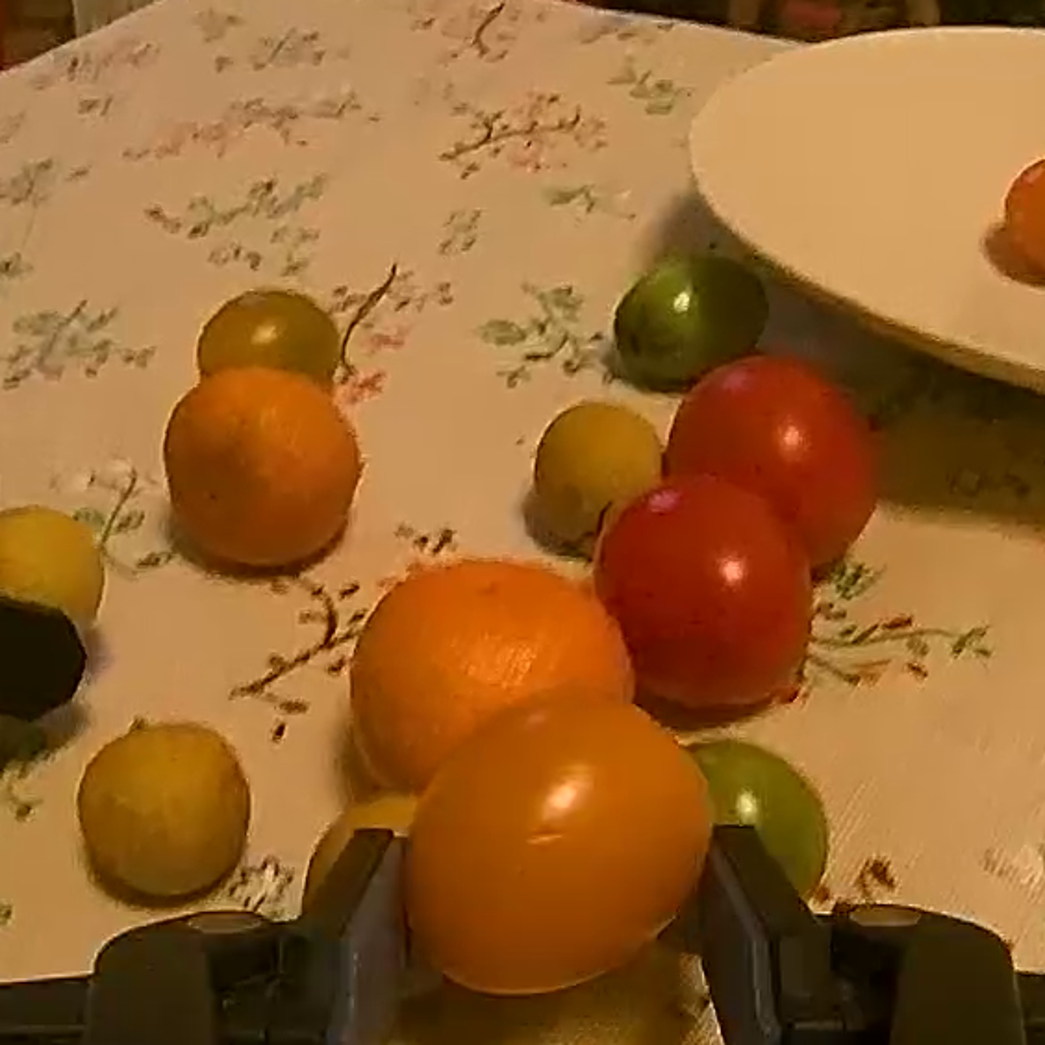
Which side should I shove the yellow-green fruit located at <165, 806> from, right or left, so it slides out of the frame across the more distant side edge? Left.
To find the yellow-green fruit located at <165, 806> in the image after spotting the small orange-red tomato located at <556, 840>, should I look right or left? Left.
